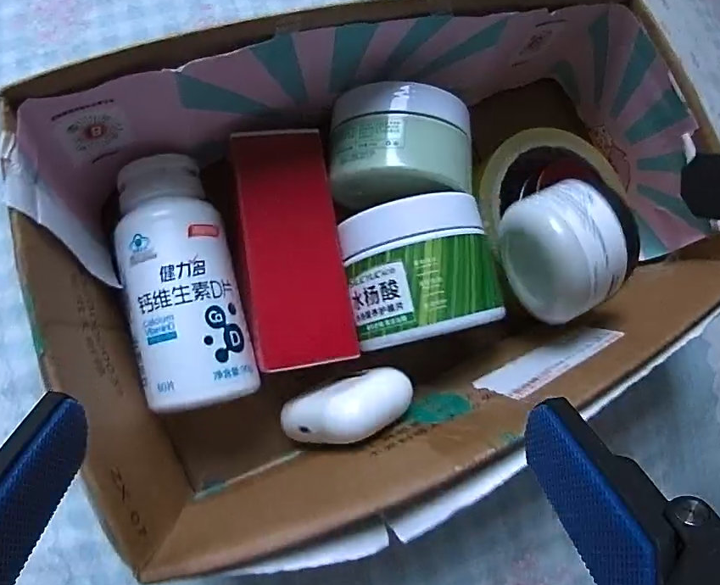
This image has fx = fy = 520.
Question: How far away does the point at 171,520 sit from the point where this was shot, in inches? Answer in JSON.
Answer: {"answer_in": 6.6}

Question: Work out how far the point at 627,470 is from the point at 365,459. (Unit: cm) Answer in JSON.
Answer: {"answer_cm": 11.0}

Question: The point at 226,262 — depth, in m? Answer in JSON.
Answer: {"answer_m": 0.204}

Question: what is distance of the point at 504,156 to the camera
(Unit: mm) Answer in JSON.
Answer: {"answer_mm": 245}

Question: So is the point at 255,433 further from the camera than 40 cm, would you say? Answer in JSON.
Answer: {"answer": false}

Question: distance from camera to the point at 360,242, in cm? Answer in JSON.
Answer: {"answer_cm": 21.1}

